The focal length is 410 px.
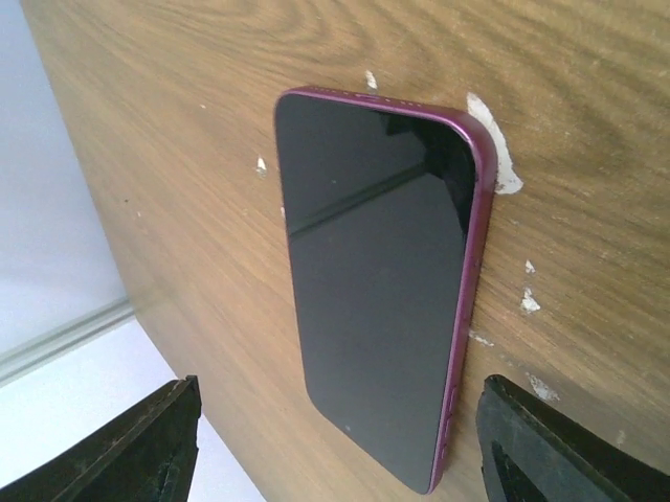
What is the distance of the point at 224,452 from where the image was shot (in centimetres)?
53.9

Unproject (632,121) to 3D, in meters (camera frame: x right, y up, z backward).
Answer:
(0.050, 0.022, -0.068)

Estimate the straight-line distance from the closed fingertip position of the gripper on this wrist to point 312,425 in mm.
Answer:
166

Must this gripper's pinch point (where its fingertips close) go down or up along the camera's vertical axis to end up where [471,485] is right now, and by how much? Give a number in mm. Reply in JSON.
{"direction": "down", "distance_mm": 51}

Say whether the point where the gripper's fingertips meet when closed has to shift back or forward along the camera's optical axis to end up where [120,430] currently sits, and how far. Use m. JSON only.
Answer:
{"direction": "back", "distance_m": 0.027}

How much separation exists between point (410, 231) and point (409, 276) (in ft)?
0.046

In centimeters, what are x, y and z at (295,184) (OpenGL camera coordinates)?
(-1.2, 2.3, -13.5)

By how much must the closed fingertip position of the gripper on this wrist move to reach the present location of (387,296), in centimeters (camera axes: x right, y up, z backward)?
(1.6, 2.2, -2.9)

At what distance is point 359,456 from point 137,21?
240mm

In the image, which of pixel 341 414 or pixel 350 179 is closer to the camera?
pixel 350 179

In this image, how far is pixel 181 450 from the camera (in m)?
0.087

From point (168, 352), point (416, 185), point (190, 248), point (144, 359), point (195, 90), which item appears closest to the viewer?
point (416, 185)

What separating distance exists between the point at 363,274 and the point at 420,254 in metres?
0.026

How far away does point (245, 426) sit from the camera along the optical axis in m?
0.380

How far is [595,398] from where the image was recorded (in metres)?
0.096

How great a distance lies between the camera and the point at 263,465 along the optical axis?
0.400m

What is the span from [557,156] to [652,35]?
0.023 metres

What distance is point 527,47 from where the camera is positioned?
7.5 cm

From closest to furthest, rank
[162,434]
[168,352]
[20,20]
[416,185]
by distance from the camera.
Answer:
[162,434] → [416,185] → [20,20] → [168,352]

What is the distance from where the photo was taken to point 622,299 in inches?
3.22

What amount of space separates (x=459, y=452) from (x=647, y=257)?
0.101 m

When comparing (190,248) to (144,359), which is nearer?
(190,248)

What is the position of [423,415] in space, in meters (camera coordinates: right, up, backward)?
(0.030, -0.054, -0.137)

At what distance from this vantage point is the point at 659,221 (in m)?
0.072

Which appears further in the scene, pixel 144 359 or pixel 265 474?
pixel 144 359

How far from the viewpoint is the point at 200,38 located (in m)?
0.155

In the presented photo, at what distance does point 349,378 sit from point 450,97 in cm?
11.4
